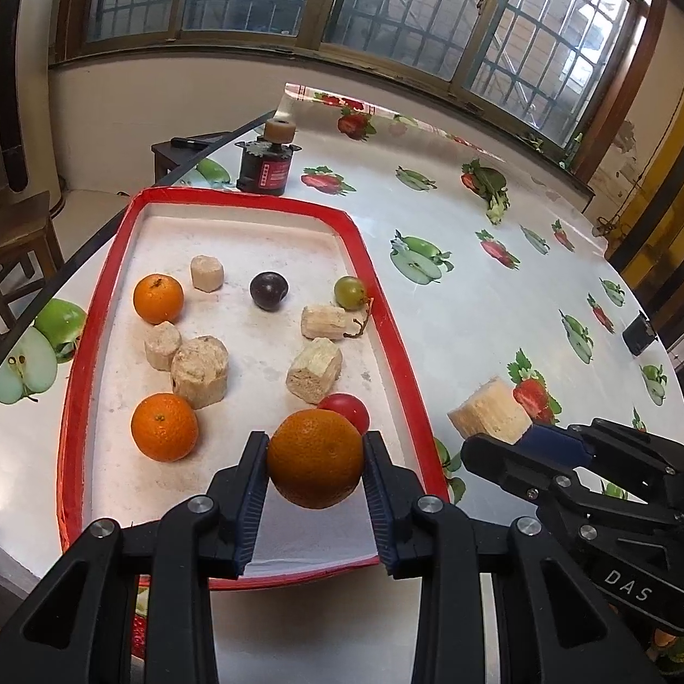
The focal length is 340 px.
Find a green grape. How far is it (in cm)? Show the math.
Pixel: (350, 293)
Opposite edges: (345, 276), (354, 309)
Span in pixels = √((354 − 345)² + (309 − 276)²) = 34 px
Physical span ≈ 2.7 cm
Distance = focal length × physical span / span in pixels = 340 × 2.7 / 34 = 27.0 cm
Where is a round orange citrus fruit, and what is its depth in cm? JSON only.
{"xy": [314, 453], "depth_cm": 10.3}
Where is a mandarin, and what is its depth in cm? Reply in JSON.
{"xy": [160, 296], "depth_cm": 19.6}
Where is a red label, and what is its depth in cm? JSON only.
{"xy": [275, 171], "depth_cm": 32.9}
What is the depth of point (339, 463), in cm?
10.4
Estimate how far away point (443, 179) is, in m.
0.552
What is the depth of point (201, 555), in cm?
6.5
